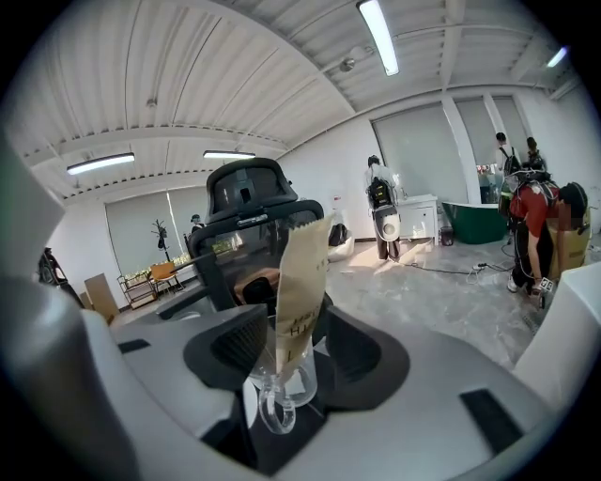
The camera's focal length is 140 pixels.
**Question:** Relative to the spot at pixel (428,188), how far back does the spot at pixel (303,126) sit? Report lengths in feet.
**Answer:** 2.0

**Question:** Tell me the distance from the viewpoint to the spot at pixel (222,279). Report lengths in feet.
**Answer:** 0.9

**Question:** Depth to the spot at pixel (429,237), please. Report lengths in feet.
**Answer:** 6.3

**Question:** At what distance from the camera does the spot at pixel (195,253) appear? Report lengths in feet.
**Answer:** 1.4

